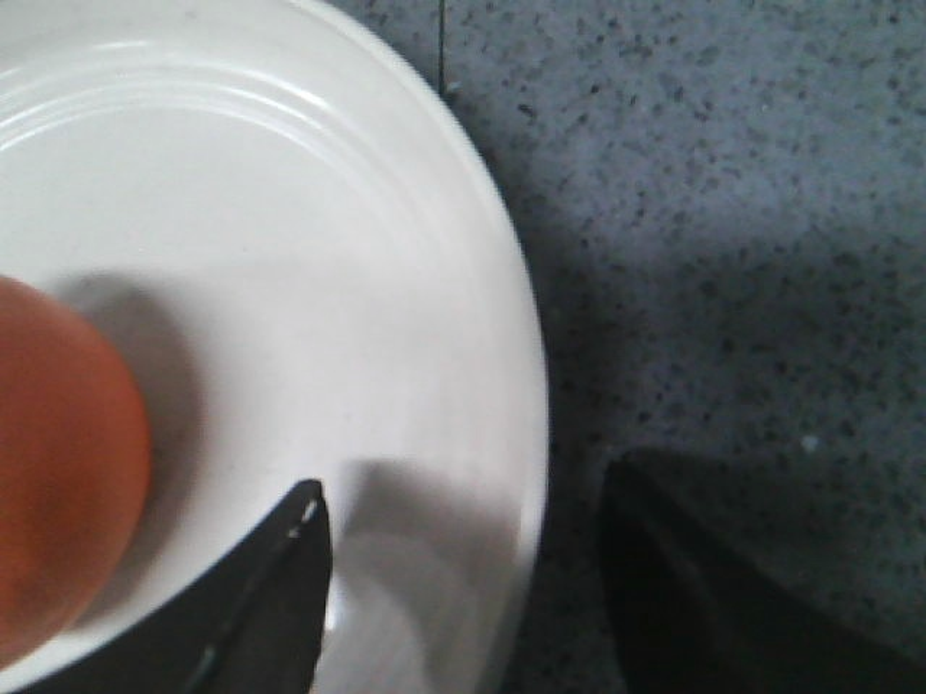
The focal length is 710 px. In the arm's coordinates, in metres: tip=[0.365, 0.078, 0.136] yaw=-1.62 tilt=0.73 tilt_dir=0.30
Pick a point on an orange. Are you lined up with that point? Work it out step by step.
Orange: pixel (58, 505)
Spot straight below the gripper: (471, 524)
Offset right in the picture ≈ -0.056 m
Offset up in the picture ≈ 0.004 m
Picture right, in the arm's axes = (cos(yaw), sin(yaw)) = (cos(-1.62), sin(-1.62)) = (-0.049, -0.999)
Picture up, in the arm's axes = (-sin(yaw), cos(yaw)) = (0.999, -0.049)
Move = offset right × picture right + offset up × picture up = -0.056 × (-0.049, -0.999) + 0.004 × (0.999, -0.049) = (0.007, 0.056) m
Goal = tip + move = (0.365, 0.078) + (0.007, 0.056) = (0.372, 0.134) m
Length of the move = √(0.007² + 0.056²) = 0.056 m
Lined up (within 0.02 m)? 0.056 ≥ 0.02, so no
